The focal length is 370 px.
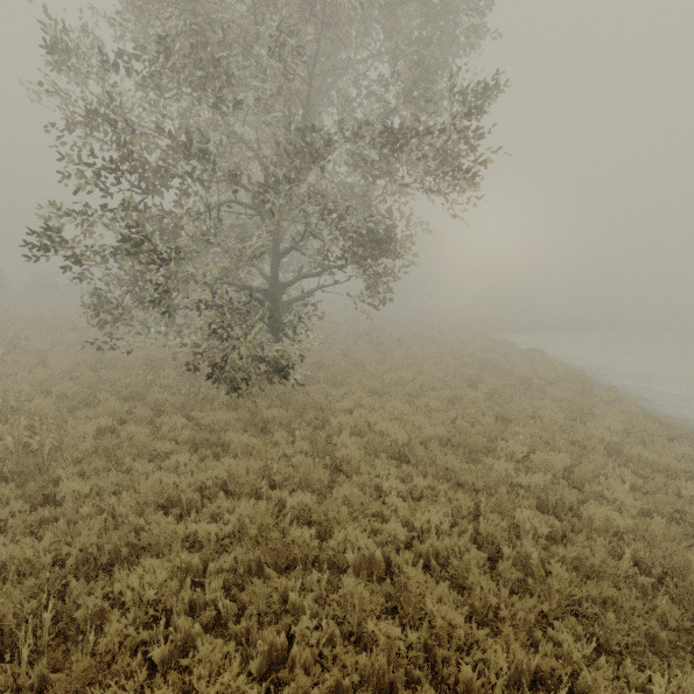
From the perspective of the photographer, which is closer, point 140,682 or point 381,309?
point 140,682

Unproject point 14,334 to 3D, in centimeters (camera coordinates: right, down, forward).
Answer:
(-1448, -55, 1659)

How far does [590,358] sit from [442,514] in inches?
1027

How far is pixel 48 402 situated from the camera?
932 centimetres

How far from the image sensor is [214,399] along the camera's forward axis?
11.5 meters

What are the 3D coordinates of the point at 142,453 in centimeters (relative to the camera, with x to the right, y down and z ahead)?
(-415, 217, 772)

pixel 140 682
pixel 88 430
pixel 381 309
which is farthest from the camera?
pixel 381 309

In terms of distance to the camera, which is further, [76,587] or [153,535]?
[153,535]

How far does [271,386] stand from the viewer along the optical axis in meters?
12.3

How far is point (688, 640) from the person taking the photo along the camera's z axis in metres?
4.49

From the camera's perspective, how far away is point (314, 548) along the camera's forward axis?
5.39 m

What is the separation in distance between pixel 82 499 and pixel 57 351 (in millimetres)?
11829

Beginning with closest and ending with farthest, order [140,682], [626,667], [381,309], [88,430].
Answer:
1. [140,682]
2. [626,667]
3. [88,430]
4. [381,309]

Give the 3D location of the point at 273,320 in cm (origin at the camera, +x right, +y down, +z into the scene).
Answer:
(-241, -88, 1239)

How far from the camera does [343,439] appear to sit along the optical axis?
27.5ft

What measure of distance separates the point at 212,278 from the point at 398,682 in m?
7.74

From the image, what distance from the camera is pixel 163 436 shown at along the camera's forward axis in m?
8.68

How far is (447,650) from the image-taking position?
4.01m

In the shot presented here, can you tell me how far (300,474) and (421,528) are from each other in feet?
7.59

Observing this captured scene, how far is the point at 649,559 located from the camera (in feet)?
17.5

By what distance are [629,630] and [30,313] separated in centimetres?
3295

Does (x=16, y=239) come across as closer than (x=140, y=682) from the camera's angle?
No

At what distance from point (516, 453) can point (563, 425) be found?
316cm
